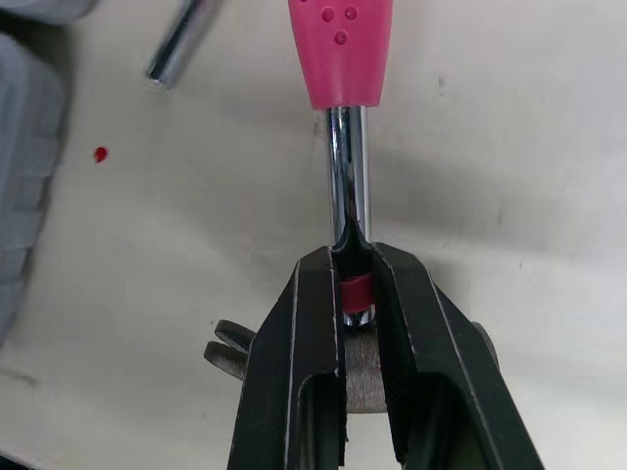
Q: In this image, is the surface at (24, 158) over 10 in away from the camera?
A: Nope
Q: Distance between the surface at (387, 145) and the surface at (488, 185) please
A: Straight line: 3.2 cm.
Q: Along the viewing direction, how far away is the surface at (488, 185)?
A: 11.4 cm, roughly.
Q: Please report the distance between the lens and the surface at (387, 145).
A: Somewhere near 11.7 cm.
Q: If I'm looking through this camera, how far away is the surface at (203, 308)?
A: It's roughly 13.3 cm from the lens.
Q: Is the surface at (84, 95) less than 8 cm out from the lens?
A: Nope
